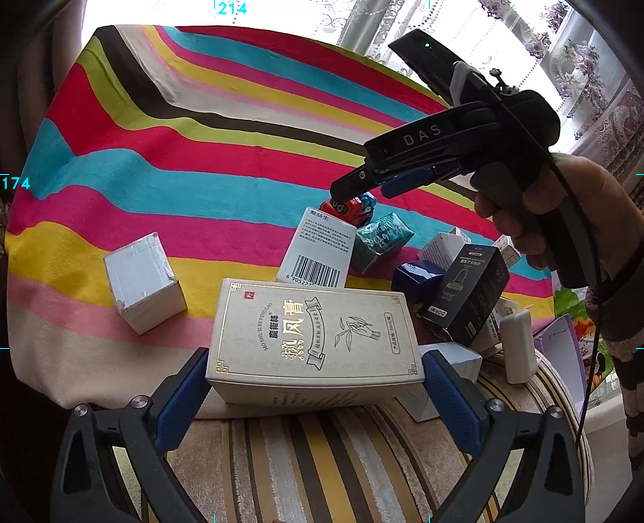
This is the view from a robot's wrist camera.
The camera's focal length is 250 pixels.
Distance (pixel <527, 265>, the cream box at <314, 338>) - 51.0 cm
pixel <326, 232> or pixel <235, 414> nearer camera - pixel <235, 414>
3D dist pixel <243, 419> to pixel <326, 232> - 12.2 cm
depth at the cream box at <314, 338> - 10.1 cm
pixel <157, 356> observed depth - 11.9 cm
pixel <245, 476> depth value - 9.0 cm
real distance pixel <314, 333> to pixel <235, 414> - 6.9 cm
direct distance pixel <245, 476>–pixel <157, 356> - 8.3 cm
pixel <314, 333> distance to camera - 10.3 cm
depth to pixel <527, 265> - 37.2 cm
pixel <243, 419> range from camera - 11.8 cm
